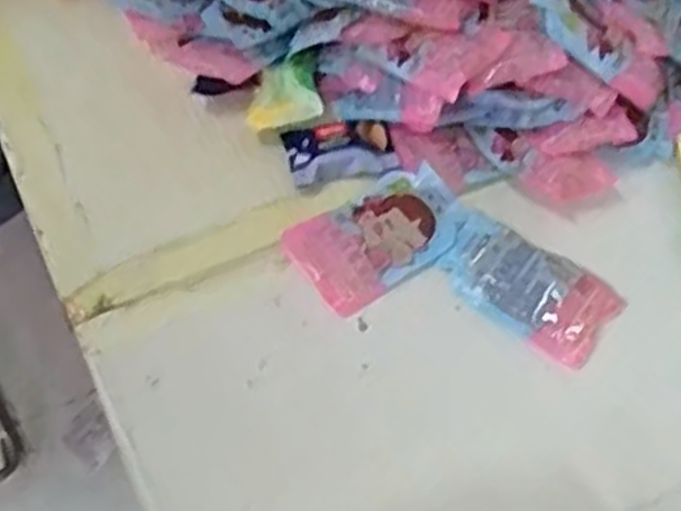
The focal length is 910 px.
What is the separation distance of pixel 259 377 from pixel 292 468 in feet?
0.157

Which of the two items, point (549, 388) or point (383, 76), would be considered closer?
point (549, 388)

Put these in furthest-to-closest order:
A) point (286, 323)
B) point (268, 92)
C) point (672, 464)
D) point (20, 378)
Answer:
point (20, 378) > point (268, 92) > point (286, 323) > point (672, 464)

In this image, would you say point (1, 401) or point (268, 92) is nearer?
point (268, 92)

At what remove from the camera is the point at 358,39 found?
0.479m

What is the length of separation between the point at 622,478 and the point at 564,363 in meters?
0.059

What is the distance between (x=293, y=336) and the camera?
0.431 meters

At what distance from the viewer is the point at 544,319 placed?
0.426 meters

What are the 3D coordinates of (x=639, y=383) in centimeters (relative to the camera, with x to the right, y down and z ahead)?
(14.0, 6.0, 41.4)

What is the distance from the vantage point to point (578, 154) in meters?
0.452

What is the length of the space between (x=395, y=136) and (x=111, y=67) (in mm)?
163

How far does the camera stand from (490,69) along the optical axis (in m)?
0.444

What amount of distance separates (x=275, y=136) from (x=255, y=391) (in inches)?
5.51

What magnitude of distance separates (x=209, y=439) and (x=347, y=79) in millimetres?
201

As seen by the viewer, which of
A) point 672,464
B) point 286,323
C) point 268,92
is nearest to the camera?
point 672,464

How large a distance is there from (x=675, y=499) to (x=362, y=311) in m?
0.166

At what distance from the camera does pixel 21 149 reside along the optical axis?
0.490 meters

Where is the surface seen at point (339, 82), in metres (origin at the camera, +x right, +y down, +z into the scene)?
(0.000, -0.092, 0.491)

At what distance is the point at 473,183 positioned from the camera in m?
0.473

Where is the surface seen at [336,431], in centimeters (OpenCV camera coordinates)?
(-0.2, 8.0, 41.0)

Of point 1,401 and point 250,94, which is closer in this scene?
point 250,94

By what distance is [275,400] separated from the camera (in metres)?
0.420

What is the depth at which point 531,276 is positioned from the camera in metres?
0.435
